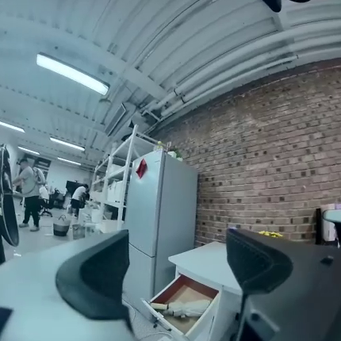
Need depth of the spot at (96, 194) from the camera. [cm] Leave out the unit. 258.2
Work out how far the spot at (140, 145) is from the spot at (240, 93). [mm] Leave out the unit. 1511
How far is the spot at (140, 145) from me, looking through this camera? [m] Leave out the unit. 1.707
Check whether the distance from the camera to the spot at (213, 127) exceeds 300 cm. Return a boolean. False
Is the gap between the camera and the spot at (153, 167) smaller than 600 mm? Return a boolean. False
